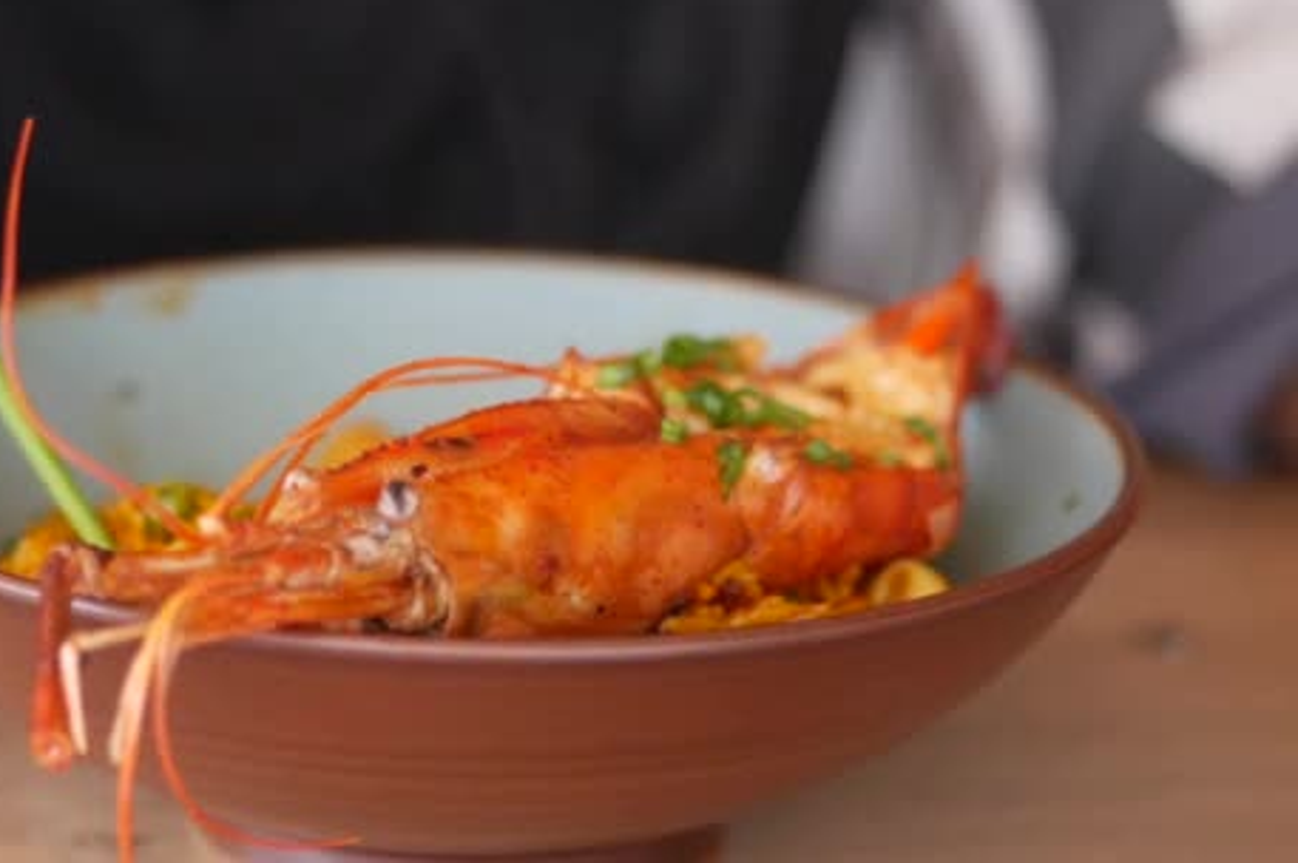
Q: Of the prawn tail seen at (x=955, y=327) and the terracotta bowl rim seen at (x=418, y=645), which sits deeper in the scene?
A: The prawn tail
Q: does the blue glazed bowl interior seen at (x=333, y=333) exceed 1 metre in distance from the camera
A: No
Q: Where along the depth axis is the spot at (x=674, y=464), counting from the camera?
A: 38.9 centimetres
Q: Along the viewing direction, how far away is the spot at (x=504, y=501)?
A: 37.0 centimetres
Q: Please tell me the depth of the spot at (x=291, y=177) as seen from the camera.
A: 63.8 centimetres
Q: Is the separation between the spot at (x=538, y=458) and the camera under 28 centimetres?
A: No
